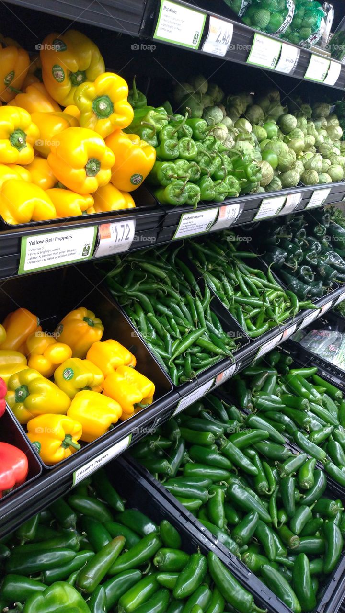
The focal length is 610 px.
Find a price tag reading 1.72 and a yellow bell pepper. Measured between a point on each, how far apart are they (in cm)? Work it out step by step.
Price tag reading 1.72: pixel (115, 238), depth ≈ 68.4 cm
Yellow bell pepper: pixel (69, 63), depth ≈ 74.7 cm
Difference across the image ≈ 22.8 cm
Depth difference = 74.7 − 68.4 = 6.3 cm
Total distance = √(difference across the image² + depth difference²) = √(22.8² + 6.3²) = 23.7 cm
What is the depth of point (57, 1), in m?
0.568
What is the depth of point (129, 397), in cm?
81.6
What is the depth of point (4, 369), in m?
0.783
